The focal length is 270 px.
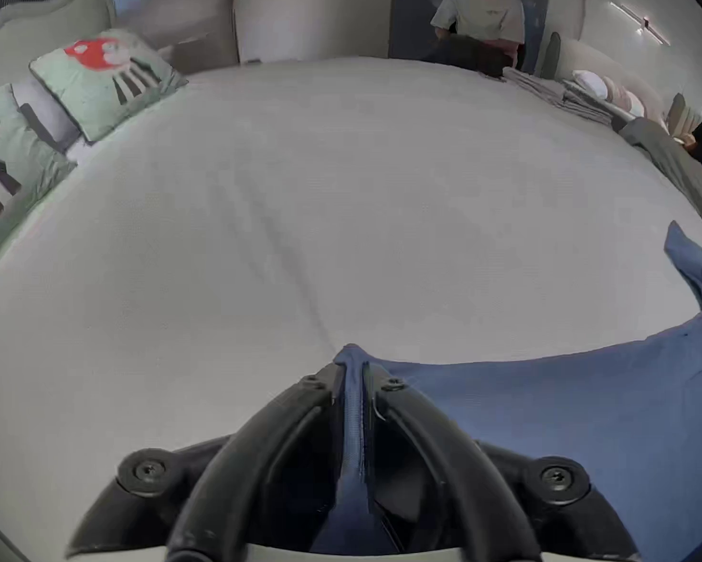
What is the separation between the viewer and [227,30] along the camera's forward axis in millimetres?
1421

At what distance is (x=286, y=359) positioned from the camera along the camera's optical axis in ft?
0.456

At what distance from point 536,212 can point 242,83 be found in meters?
0.704

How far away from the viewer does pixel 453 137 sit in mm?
300

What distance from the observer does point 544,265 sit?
17.2 cm

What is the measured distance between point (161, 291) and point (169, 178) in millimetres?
169

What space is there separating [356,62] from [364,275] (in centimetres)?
82.3

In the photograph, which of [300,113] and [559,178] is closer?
[559,178]

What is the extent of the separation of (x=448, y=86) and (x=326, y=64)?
0.388 meters

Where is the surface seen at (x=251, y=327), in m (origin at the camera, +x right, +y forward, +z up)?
(-0.057, 0.149, -0.027)

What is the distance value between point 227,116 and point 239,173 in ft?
0.717

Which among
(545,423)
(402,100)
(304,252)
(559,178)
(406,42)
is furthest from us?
(406,42)

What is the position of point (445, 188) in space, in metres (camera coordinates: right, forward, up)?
(0.086, 0.228, 0.084)

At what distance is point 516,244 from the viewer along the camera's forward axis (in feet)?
0.606

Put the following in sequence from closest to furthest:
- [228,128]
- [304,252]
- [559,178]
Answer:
[304,252]
[559,178]
[228,128]

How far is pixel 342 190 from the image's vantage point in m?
0.224

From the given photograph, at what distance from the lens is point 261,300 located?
159 millimetres

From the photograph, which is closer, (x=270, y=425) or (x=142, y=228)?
(x=270, y=425)

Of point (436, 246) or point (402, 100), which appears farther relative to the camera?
point (402, 100)

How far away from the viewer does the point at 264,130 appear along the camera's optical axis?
1.030 feet

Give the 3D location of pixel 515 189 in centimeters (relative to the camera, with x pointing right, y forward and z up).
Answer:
(16.6, 23.1, 9.0)

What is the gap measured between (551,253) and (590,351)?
0.086 m

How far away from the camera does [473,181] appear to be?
236mm
